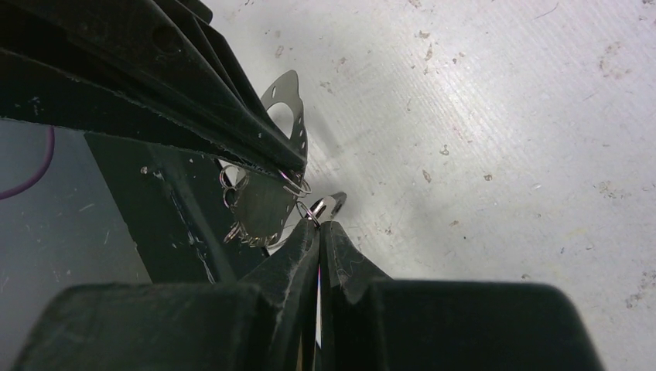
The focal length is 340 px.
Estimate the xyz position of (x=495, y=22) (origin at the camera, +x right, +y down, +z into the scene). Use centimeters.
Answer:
(12.9, -12.3, 25.2)

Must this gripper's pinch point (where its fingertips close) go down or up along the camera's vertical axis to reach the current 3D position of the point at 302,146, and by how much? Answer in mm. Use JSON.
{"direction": "up", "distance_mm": 39}

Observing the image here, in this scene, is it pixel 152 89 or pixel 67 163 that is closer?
pixel 152 89

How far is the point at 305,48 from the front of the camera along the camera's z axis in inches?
11.84

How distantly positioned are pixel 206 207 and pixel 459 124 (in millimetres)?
244

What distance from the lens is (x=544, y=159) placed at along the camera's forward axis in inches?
9.49

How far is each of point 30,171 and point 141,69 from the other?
0.447 meters

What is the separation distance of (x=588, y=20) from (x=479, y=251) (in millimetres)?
181

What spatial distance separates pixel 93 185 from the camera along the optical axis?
383 millimetres

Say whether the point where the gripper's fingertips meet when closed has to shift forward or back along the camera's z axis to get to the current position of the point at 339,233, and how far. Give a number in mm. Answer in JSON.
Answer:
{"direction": "back", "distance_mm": 29}

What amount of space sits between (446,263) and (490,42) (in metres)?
0.173

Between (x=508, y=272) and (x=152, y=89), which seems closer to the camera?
(x=152, y=89)

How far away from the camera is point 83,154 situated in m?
0.388

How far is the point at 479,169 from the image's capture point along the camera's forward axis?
255 mm

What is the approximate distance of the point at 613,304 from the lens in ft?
0.745

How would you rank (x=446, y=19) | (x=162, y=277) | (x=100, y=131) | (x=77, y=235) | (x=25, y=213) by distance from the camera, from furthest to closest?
(x=25, y=213)
(x=77, y=235)
(x=162, y=277)
(x=446, y=19)
(x=100, y=131)

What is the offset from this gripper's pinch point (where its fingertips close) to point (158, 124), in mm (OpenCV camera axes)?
(-55, -39, -33)

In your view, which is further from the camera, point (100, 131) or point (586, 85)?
point (586, 85)

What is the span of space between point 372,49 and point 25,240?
0.480 meters

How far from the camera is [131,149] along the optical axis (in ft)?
1.193

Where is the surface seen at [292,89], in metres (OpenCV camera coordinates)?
(-0.030, -0.085, 0.300)

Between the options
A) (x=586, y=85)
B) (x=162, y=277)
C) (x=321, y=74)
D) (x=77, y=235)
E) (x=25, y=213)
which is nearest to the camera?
(x=586, y=85)

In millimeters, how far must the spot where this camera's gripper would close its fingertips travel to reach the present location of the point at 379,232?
140

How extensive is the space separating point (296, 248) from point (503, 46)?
0.238 metres

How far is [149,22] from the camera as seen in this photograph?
0.319 feet

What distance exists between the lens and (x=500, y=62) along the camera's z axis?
0.250 meters

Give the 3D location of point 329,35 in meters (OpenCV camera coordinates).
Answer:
(0.004, -0.131, 0.294)
